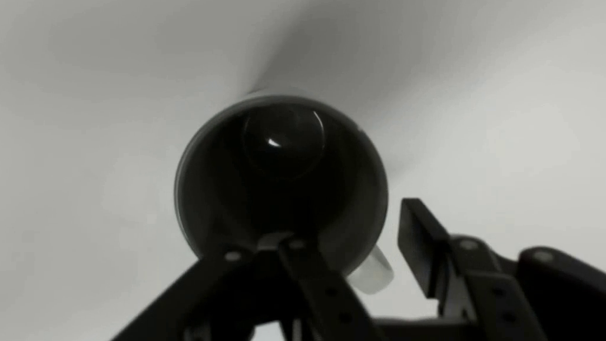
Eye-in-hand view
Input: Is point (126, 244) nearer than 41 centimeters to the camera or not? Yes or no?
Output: Yes
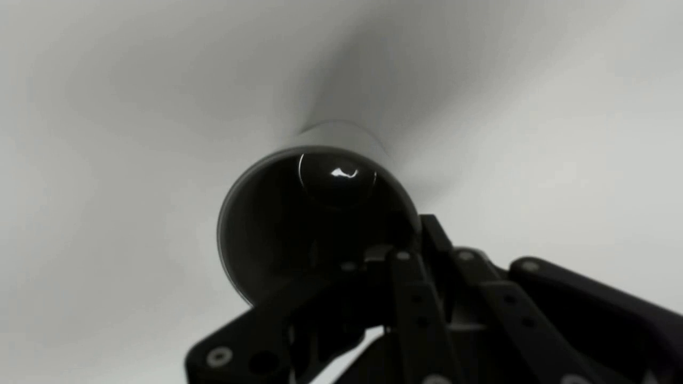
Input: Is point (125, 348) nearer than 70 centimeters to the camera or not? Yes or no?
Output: Yes
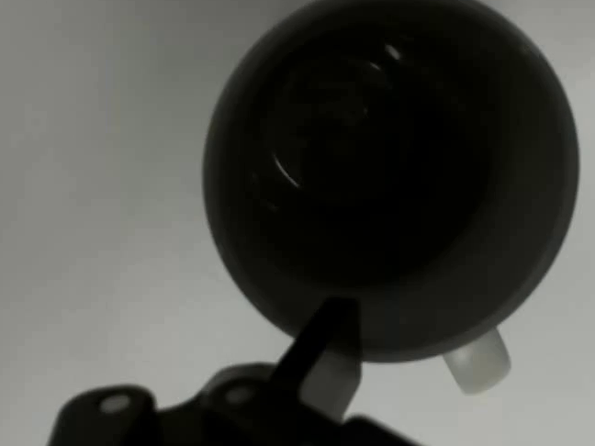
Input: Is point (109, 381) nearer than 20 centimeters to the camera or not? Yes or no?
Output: No
